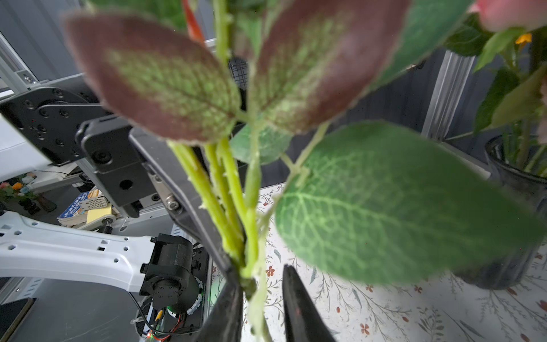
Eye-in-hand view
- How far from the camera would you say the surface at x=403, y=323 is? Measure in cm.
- 29.7 cm
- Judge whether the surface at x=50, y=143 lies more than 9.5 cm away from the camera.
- yes
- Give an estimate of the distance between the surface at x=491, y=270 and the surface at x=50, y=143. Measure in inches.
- 22.5 in
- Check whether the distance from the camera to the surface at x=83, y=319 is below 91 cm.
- yes
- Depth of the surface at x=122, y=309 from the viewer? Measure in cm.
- 39.7 cm
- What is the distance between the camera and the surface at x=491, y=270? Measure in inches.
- 11.5 in
